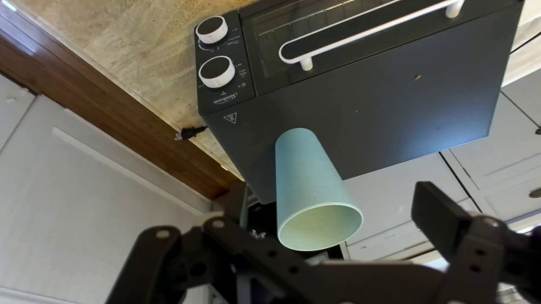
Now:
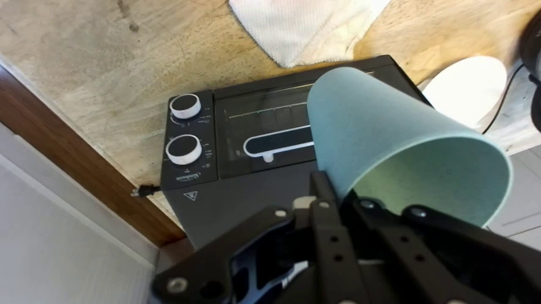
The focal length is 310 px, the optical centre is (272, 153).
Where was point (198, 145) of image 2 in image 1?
[230, 65]
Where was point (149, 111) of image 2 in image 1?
[177, 47]
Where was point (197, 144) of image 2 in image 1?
[230, 64]
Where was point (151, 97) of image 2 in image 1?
[176, 30]
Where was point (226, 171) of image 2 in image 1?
[264, 87]
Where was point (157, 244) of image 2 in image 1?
[209, 198]
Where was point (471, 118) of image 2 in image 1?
out of view
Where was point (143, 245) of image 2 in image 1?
[197, 199]
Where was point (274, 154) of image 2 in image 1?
[313, 58]
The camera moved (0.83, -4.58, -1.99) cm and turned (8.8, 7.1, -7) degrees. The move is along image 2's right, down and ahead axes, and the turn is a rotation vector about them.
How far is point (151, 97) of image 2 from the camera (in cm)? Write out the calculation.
Same point in image 1: (176, 30)
Lens distortion: small
Without the rotation = (176, 30) rotated by (-8.8, -7.1, 7) degrees = (151, 65)
Disparity in y = 65 - 97 = -32 px
Pixels from centre = 65 - 153 = -88 px
Depth = (focal length * move down - pixels from centre * move ahead) / disparity = (310 * (-4.58) - (-88) * (-1.99)) / (-32) = (-1419.8 - 175.12) / (-32) = -1594.92 / (-32) = 49.8 cm
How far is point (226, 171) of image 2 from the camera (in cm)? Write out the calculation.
Same point in image 1: (264, 87)
Lens distortion: small
Without the rotation = (264, 87) rotated by (-8.8, -7.1, 7) degrees = (231, 132)
Disparity in y = 132 - 171 = -39 px
Pixels from centre = 132 - 153 = -21 px
Depth = (focal length * move down - pixels from centre * move ahead) / disparity = (310 * (-4.58) - (-21) * (-1.99)) / (-39) = (-1419.8 - 41.79) / (-39) = -1461.59 / (-39) = 37.5 cm
